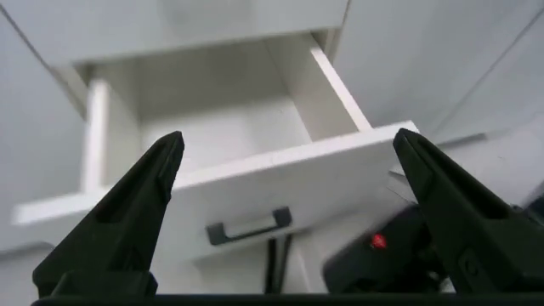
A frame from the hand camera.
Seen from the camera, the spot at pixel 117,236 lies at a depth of seventy-four millimetres.
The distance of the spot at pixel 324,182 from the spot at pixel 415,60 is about three hundred forty-one millimetres.
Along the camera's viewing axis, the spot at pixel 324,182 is three hundred twenty-nine millimetres out.
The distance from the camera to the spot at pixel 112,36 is three hundred seventeen millimetres.
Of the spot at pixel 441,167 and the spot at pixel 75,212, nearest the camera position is the spot at pixel 441,167.
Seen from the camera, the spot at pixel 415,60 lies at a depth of five hundred nine millimetres.
